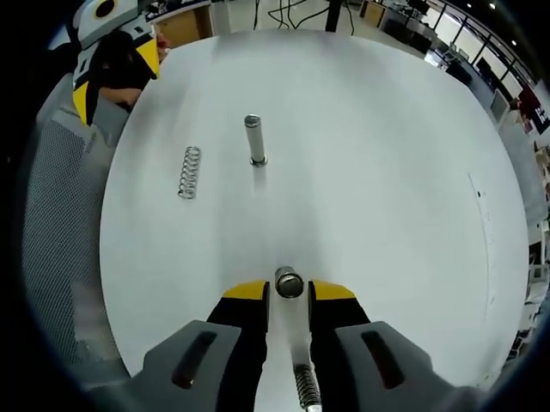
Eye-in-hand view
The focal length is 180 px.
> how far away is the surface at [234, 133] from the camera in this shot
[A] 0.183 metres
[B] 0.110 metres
A
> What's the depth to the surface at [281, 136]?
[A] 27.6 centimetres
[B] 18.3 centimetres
B
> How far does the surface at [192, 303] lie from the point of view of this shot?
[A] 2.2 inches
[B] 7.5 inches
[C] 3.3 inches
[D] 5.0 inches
D
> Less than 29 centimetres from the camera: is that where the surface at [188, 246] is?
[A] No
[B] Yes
B
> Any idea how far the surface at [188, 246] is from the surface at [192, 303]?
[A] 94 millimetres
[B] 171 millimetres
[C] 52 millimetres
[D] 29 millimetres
C
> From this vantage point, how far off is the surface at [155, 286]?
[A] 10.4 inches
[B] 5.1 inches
B
